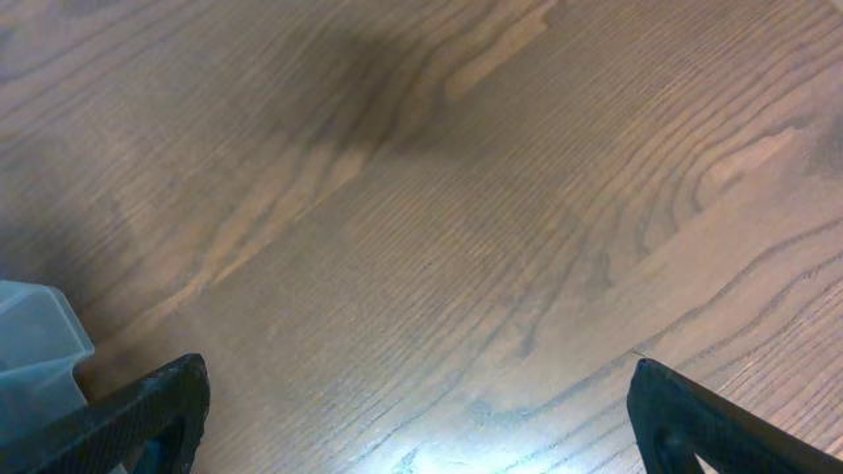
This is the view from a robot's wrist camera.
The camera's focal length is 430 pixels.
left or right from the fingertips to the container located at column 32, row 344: Left.
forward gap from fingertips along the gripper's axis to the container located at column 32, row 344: 6.7 inches.
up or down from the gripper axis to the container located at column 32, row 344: Down.
